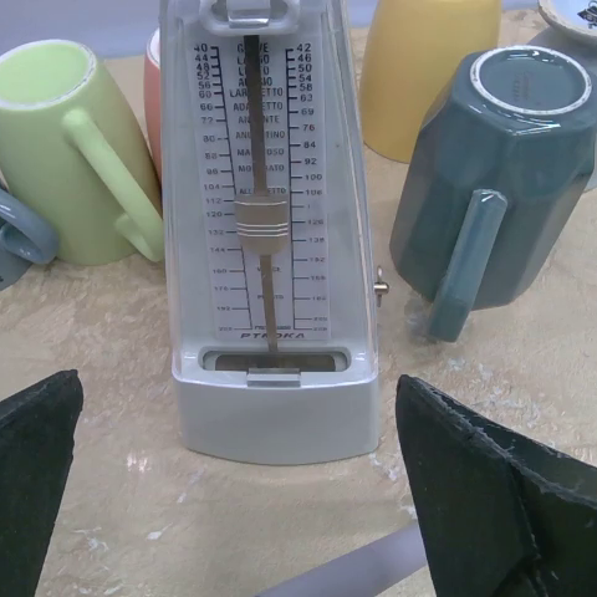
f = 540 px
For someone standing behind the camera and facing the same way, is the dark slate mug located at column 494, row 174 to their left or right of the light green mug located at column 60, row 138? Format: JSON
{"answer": "right"}
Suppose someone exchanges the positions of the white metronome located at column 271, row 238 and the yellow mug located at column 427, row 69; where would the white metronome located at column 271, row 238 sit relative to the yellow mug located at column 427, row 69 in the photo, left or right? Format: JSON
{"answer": "right"}
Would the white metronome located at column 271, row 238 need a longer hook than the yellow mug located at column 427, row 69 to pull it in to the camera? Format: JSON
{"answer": "no"}
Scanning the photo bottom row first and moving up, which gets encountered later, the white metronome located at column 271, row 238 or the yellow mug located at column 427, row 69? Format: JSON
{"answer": "the yellow mug"}
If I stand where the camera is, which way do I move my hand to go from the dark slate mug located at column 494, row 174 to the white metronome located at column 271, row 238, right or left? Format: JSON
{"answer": "left"}
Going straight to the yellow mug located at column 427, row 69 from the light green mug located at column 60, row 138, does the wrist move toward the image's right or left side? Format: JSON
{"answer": "right"}
